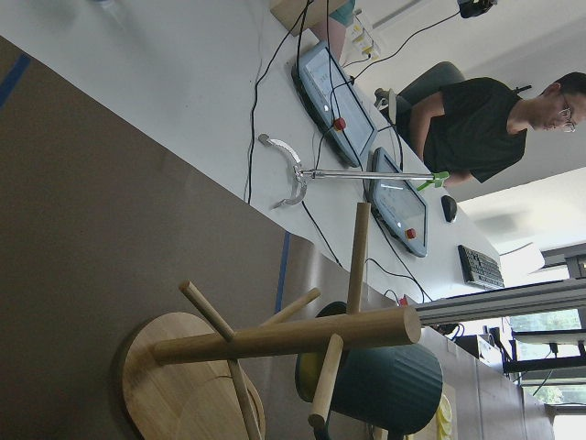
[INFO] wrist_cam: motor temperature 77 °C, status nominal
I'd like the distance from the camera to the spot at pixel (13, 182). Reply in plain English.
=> I'd estimate 38.4 cm.
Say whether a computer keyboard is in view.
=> Yes, there is one.
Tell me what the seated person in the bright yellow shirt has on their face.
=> Glasses, but the shirt is black.
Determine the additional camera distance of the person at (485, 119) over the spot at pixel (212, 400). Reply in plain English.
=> Roughly 133.1 cm.
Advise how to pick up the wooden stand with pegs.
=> Grip it firmly around its thick central post and keep clear of the pegs.
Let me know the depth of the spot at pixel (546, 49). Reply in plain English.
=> Somewhere near 247.5 cm.
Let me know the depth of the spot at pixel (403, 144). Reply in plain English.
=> The spot at pixel (403, 144) sits about 141.1 cm away.
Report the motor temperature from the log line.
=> 77 °C
